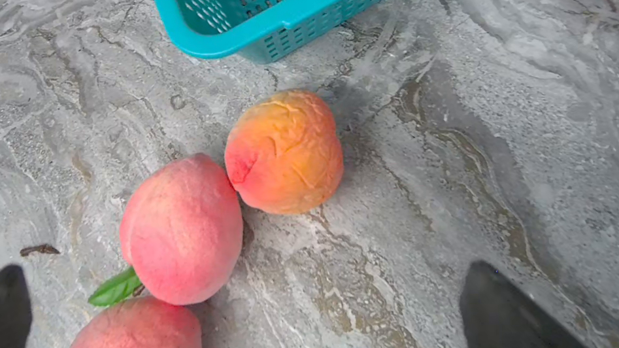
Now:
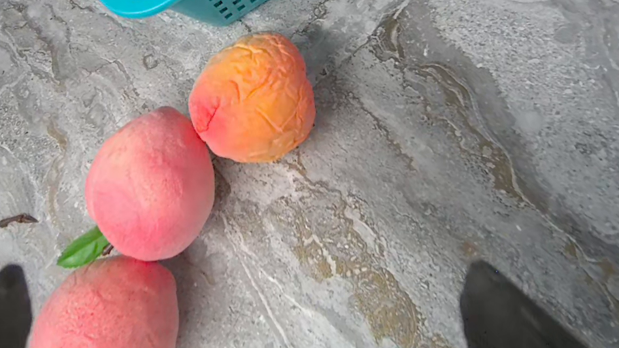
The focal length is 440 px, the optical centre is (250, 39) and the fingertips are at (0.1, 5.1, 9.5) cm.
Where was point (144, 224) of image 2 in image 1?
[181, 271]
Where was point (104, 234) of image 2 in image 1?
[139, 277]
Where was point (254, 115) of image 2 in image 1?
[289, 171]
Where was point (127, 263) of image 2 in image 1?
[158, 306]
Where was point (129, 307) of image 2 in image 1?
out of view
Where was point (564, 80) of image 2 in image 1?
[576, 156]
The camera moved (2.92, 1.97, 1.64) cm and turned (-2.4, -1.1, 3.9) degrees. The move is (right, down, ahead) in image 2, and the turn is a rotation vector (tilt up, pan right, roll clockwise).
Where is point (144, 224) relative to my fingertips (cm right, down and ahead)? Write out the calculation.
Match in image 1: (181, 271)
Lens distortion: small
Corrected for the turn = (181, 271) rotated by (2.4, 1.1, -3.9) degrees = (206, 251)
Shift in x = 206 - 144 = 62 px
Pixels from centre = 206 - 250 = -44 px
Depth = (focal length · move right - pixels from centre · move ahead) / shift = (440 · 2.92 - (-44) · 1.64) / 62 = (1284.8 - (-72.16)) / 62 = 1356.96 / 62 = 21.9 cm
Right of the camera ≈ -5.2 cm
Down from the camera ≈ 8.5 cm
From the fingertips = (right, down, depth) - fingertips = (-5.2, 8.5, 21.9) - (0.1, 5.1, 9.5) = (-5.3, 3.4, 12.4) cm
If I closed now, would that point be between the fingertips? no
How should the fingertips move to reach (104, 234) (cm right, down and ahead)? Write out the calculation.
Match in image 1: (139, 277)
Lens distortion: small
Corrected for the turn = (139, 277) rotated by (2.4, 1.1, -3.9) degrees = (166, 259)
Shift in x = 166 - 104 = 62 px
Pixels from centre = 166 - 250 = -84 px
Depth = (focal length · move right - pixels from centre · move ahead) / shift = (440 · 2.92 - (-84) · 1.64) / 62 = (1284.8 - (-137.76)) / 62 = 1422.56 / 62 = 22.9 cm
Right of the camera ≈ -7.6 cm
Down from the camera ≈ 9.5 cm
From the fingertips = (right, down, depth) - fingertips = (-7.6, 9.5, 22.9) - (0.1, 5.1, 9.5) = (-7.7, 4.4, 13.4) cm
If I closed now, would that point be between the fingertips? no
